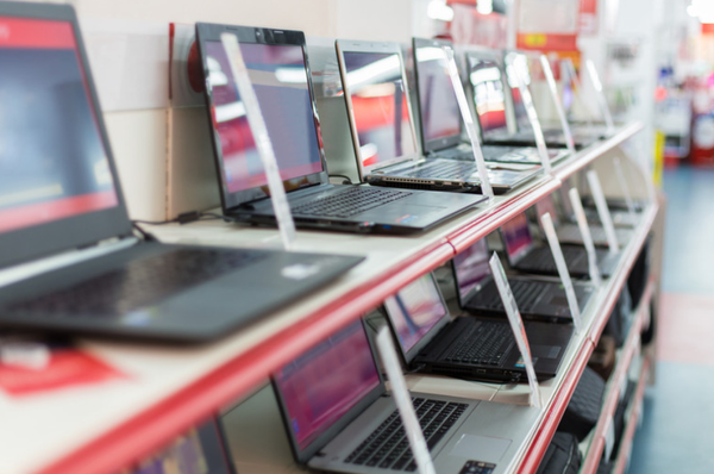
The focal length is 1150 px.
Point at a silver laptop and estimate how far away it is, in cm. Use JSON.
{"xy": [398, 128], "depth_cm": 197.4}
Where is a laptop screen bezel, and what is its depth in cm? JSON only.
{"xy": [208, 97], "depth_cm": 144.2}
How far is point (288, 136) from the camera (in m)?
1.606
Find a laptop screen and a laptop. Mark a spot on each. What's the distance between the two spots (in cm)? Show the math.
Laptop screen: pixel (275, 110), depth ≈ 157.7 cm
Laptop: pixel (294, 144), depth ≈ 161.5 cm
Gap across the image ≈ 5.0 cm
Depth gap = 161.5 − 157.7 = 3.8 cm
Distance = √(gap across the image² + depth gap²) = √(5.0² + 3.8²) = 6.3 cm
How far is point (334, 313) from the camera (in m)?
1.104
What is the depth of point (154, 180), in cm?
148.9
